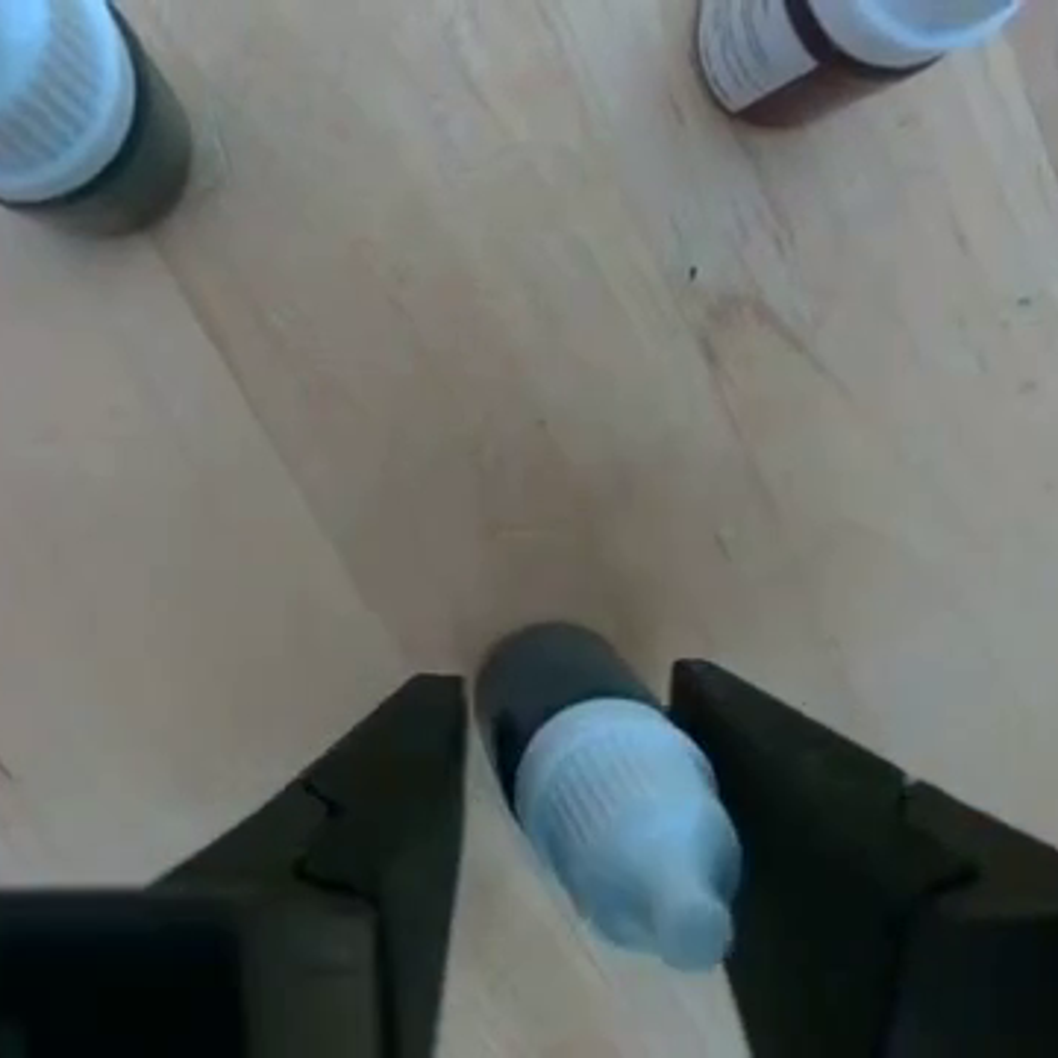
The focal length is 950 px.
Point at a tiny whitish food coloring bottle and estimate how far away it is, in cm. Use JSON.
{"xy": [797, 57], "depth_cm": 8.4}
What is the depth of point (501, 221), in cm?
10.7
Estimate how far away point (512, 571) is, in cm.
11.5
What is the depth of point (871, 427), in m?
0.118
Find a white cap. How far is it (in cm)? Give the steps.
Pixel: (627, 824)
Edge pixels: (557, 714), (726, 951)
Apparent size = sqrt((726 - 557)^2 + (951 - 714)^2) = 291 px
True size ≈ 2.5 cm
Distance from the camera = focal length * true size / apparent size = 950 * 2.5 / 291 = 8.2 cm
